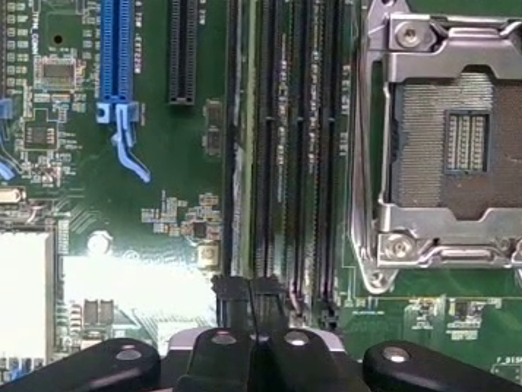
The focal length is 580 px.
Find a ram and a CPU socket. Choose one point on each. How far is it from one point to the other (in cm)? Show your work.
Ram: pixel (253, 88), depth ≈ 18.7 cm
CPU socket: pixel (468, 141), depth ≈ 19.1 cm
Difference across the image ≈ 7.4 cm
Depth difference = 19.1 − 18.7 = 0.4 cm
Total distance = √(difference across the image² + depth difference²) = √(7.4² + 0.4²) = 7.4 cm
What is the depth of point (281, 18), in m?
0.186
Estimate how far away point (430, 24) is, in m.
0.186
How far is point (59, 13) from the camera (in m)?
0.183
